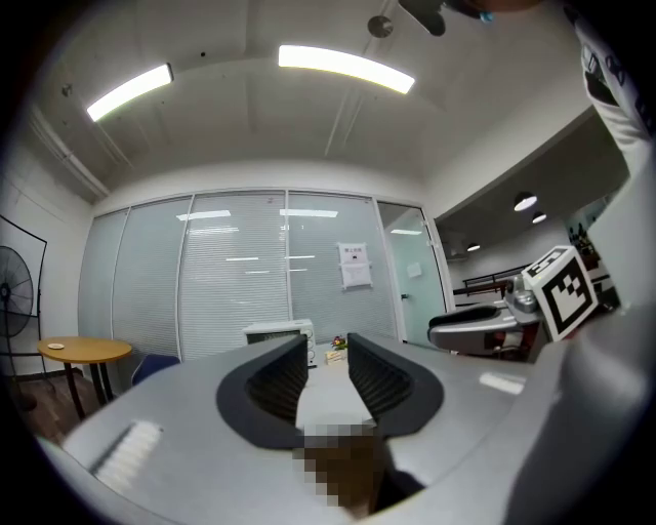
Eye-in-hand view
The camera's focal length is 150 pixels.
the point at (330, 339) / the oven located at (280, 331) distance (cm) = 67
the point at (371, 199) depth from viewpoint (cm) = 188
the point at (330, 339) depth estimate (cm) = 130
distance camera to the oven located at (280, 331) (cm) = 80
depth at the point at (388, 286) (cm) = 160
